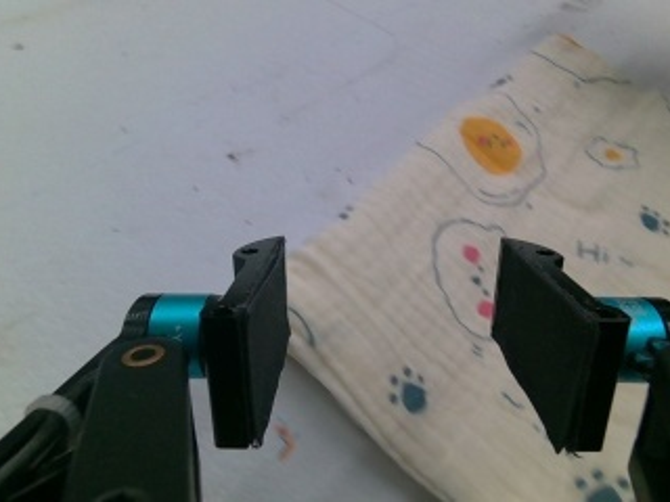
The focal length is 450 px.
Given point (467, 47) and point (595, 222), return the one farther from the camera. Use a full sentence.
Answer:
Between point (595, 222) and point (467, 47), the one that lies farther from the camera is point (467, 47).
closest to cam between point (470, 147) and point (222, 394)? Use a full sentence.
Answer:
Of point (470, 147) and point (222, 394), nearest the camera position is point (222, 394).
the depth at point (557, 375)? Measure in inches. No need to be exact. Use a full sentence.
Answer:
The picture puts point (557, 375) at a depth of 3 in.
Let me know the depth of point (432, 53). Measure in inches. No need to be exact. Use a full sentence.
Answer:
The depth at point (432, 53) is 13 in.
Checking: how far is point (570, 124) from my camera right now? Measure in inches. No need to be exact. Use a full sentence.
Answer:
Relative to the camera, point (570, 124) sits at a depth of 10 in.
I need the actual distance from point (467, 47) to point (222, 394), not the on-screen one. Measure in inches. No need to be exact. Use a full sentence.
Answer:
The distance from point (467, 47) to point (222, 394) is 13 in.
